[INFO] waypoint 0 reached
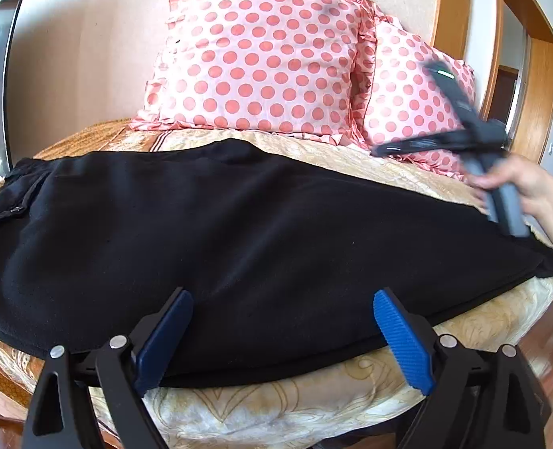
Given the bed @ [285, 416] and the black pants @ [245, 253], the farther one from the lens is the black pants.
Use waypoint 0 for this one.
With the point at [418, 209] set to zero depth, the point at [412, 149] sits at -1.5 inches.
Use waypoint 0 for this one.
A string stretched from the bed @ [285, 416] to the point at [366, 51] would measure 28.1 inches.
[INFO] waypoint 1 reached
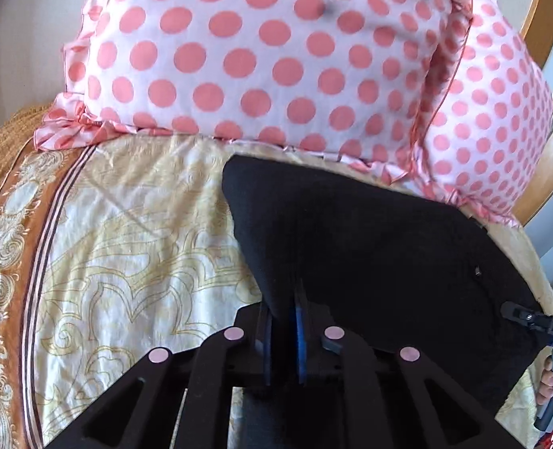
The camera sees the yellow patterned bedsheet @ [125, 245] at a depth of 5.5 inches.
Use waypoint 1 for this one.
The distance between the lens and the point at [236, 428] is 3.6 inches.
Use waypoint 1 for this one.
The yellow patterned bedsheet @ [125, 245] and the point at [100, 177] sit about 3.1 inches from each other.
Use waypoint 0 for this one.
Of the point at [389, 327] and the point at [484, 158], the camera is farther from the point at [484, 158].
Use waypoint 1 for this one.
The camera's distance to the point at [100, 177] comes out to 6.6 inches.
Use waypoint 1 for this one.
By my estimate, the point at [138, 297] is 4.8 inches from the camera.
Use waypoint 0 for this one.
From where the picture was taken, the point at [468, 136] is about 7.0 inches away.
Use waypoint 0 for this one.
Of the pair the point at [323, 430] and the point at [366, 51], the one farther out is the point at [366, 51].
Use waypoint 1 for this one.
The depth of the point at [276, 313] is 3.7 inches.
